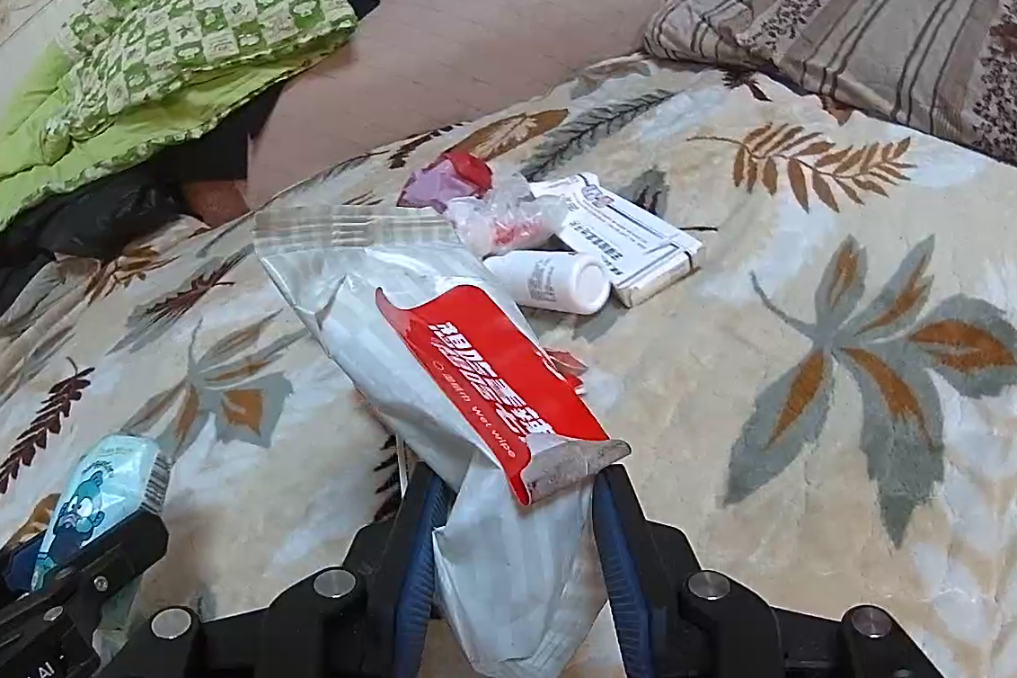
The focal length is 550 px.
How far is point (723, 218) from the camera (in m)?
0.30
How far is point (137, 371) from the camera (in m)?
0.36
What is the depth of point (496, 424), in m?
0.10
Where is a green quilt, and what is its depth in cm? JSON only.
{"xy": [227, 0], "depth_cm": 53.2}
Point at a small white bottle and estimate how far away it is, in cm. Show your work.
Pixel: (547, 280)
Opposite edges: (543, 308), (550, 252)
Apparent size = sqrt((550 - 543)**2 + (308 - 252)**2) = 56 px
True size ~ 2.8 cm
Depth = focal length * true size / apparent size = 550 * 2.8 / 56 = 27.5 cm
